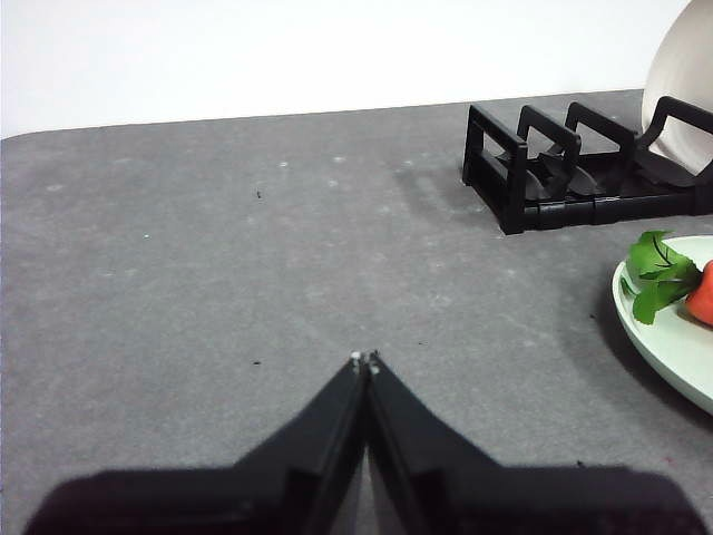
[request] Less than 10 inches from the camera: is that where pixel (309, 207) is? Return a boolean.
[reply] false
[request] Between pixel (690, 120) and pixel (87, 483), what's closest to the camera?
[reply] Of pixel (87, 483) and pixel (690, 120), the one nearer the lens is pixel (87, 483).
[request] Find the distance between pixel (195, 202) and pixel (309, 207). (in inches) A rough figure will do.
[reply] The 3D distance between pixel (195, 202) and pixel (309, 207) comes to 4 inches.
[request] Give me the direct distance from pixel (3, 110) to pixel (178, 424). (in inches) A rough figure will do.
[reply] Pixel (178, 424) lies at a distance from pixel (3, 110) of about 25 inches.
[request] Which is further off, pixel (111, 207) or pixel (3, 110)?
[reply] Measured from the camera, the farther of pixel (111, 207) and pixel (3, 110) is pixel (3, 110).
